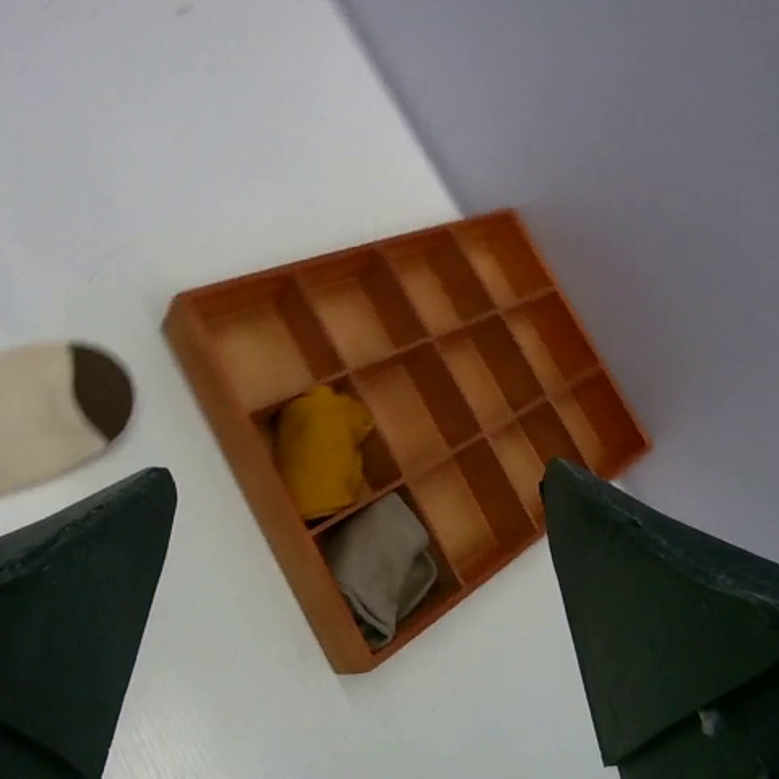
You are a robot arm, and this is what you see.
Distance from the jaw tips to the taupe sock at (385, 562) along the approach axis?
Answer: approx. 10.1 centimeters
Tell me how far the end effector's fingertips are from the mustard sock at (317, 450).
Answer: approx. 27.3 centimeters
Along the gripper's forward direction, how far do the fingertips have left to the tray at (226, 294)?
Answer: approx. 25.6 centimeters
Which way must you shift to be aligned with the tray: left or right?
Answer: left
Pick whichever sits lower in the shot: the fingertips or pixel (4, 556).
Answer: pixel (4, 556)
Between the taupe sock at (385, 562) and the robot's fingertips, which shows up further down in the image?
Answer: the taupe sock at (385, 562)
